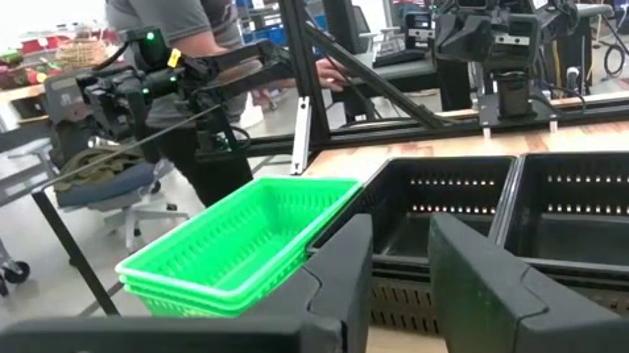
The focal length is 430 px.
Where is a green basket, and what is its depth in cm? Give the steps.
Position in the image: (216, 264)
Endpoints: (148, 307), (356, 179)
Apparent span = √((356 − 148)² + (307 − 179)²) = 244 px
Real span ≈ 18.8 cm
Depth = focal length × real span / apparent span = 430 × 18.8 / 244 = 33.1 cm
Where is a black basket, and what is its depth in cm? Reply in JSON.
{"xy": [617, 221], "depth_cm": 33.9}
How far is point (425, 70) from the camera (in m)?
1.268
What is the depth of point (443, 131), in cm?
83.3
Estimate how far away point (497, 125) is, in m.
0.747
